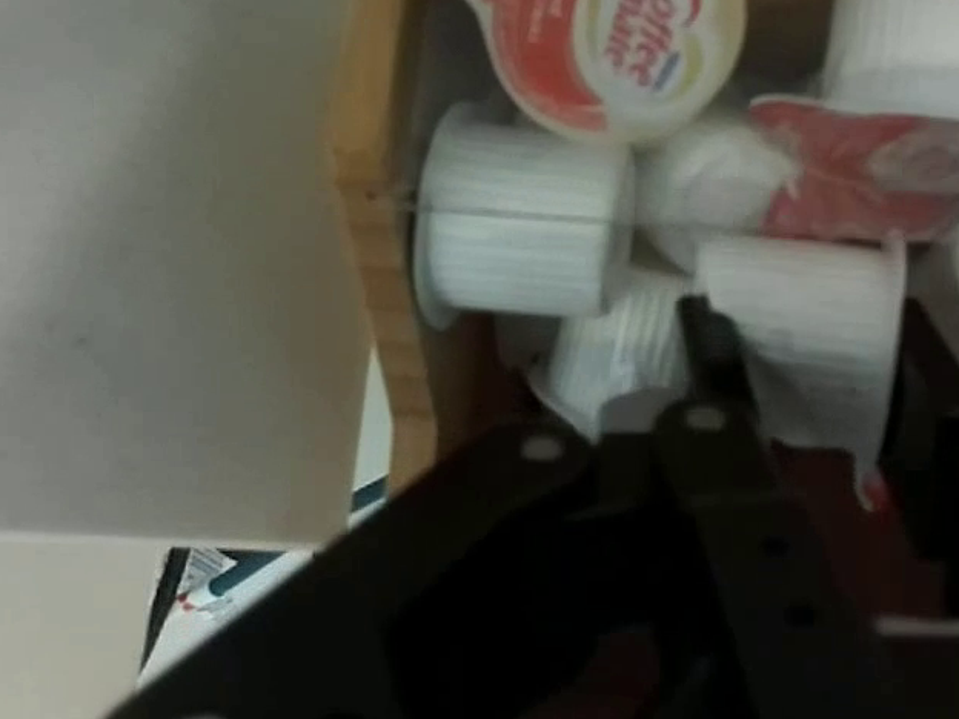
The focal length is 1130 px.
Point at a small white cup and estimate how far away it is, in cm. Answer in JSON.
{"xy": [527, 192], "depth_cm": 14.9}
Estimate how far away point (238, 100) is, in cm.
18.4
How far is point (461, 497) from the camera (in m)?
0.111
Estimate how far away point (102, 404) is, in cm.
16.1
